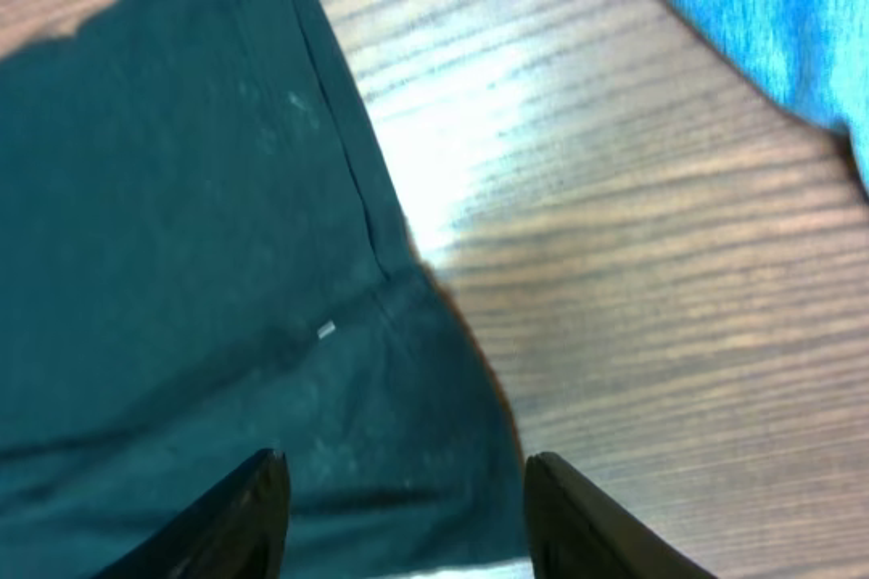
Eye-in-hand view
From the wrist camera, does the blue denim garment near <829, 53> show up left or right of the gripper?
Going by the photo, right.
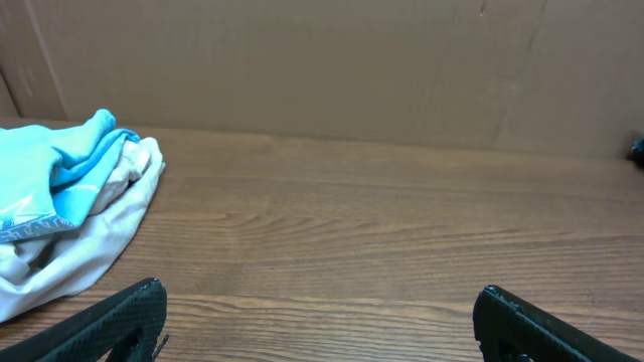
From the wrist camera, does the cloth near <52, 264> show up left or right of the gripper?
Going by the photo, left.
